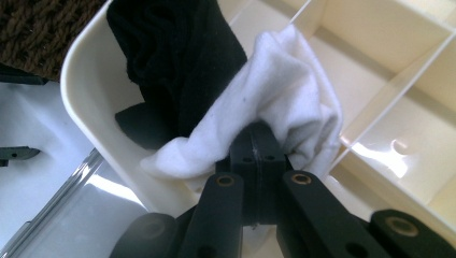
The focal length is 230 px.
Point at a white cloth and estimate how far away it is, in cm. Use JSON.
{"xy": [298, 95], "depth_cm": 8.7}
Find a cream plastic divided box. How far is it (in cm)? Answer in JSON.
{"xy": [382, 41], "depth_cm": 12.5}
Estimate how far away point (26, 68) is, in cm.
16.1
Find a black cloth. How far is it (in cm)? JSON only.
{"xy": [181, 46], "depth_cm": 9.4}
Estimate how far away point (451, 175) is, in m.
0.127
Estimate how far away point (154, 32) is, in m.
0.098
